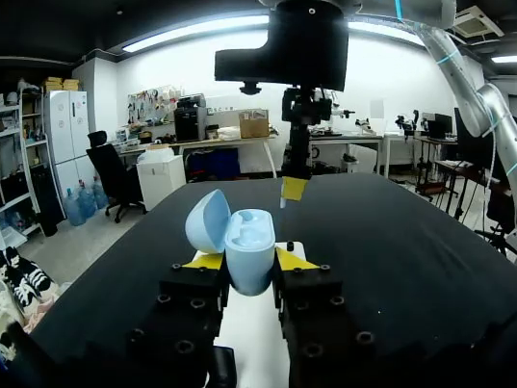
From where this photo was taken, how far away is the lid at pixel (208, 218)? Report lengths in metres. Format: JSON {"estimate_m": 0.100}
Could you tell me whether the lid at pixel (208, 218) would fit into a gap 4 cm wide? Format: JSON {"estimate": true}
